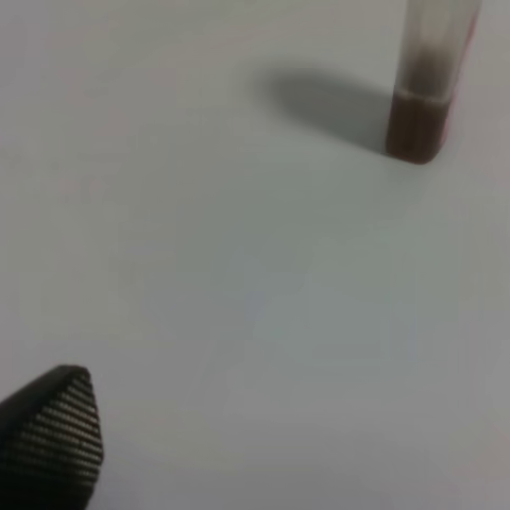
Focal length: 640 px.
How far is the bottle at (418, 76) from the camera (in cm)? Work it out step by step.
Physical size ≈ 3.6 cm
Edge pixels: (396, 73), (456, 83)
Size in pixels = √((456 - 396)² + (83 - 73)²) = 61 px
Distance = focal length × physical size / size in pixels = 640 × 3.6 / 61 = 37.8 cm
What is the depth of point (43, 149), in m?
0.434
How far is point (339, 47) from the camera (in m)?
0.524
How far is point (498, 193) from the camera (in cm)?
42.2
